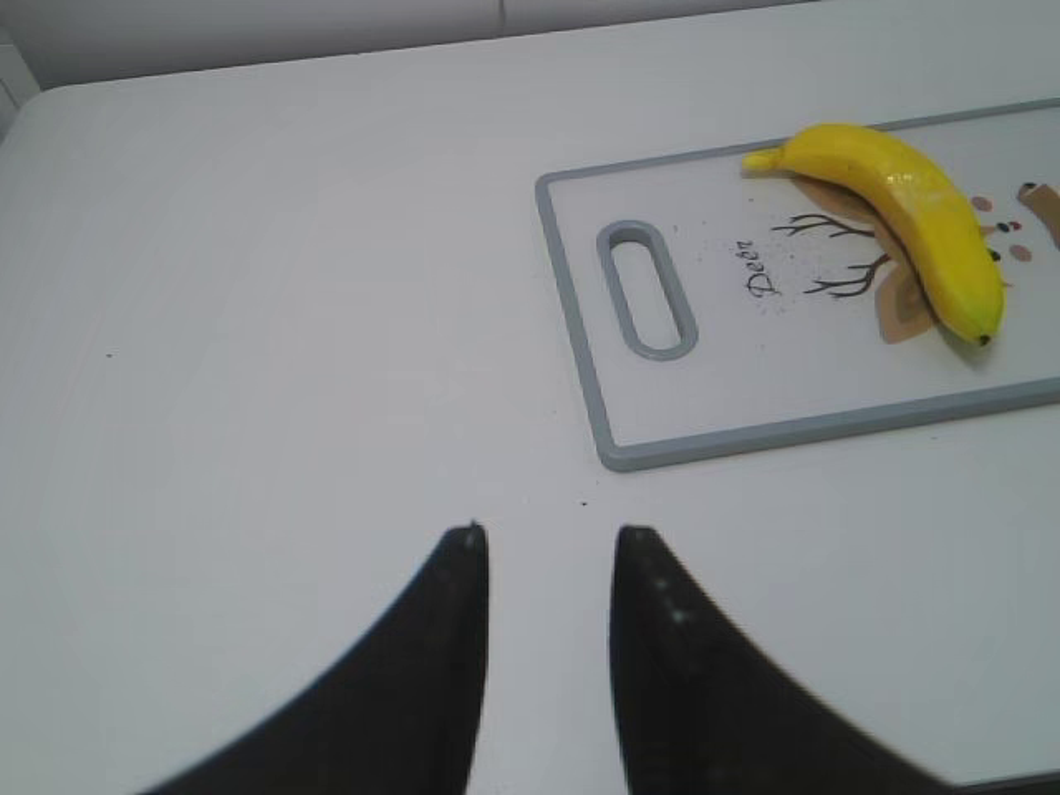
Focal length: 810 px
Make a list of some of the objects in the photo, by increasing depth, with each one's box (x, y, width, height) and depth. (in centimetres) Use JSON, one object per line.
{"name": "white cutting board", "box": [538, 101, 522, 369], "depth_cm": 42.3}
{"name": "yellow banana", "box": [742, 124, 263, 220], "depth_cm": 43.4}

